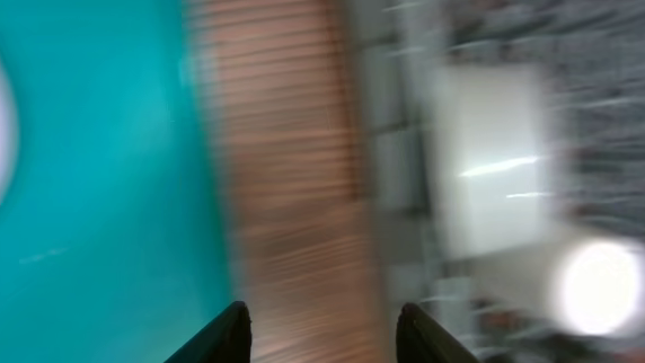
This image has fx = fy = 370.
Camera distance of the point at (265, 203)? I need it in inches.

Approx. 10.6 in

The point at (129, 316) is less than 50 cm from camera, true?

Yes

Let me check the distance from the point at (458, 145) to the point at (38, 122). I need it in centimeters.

Approx. 24.7 cm

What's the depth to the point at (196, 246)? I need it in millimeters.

Approx. 256 mm

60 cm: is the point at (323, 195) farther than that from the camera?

No

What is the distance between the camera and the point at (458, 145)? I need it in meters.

Approx. 0.187 m

